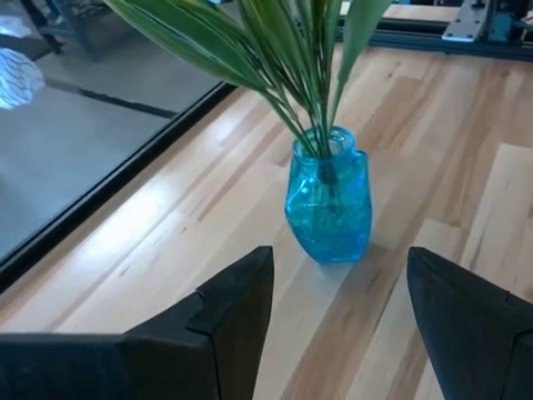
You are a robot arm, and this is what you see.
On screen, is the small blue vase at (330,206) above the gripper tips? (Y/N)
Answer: Y.
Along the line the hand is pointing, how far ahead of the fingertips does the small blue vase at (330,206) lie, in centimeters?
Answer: Approximately 16.9 centimeters.
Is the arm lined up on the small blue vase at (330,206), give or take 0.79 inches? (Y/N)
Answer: N.
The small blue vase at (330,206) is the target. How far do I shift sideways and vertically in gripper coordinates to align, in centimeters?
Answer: 0.3 centimeters to the right / 4.3 centimeters down.
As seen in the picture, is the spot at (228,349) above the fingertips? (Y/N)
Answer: N.
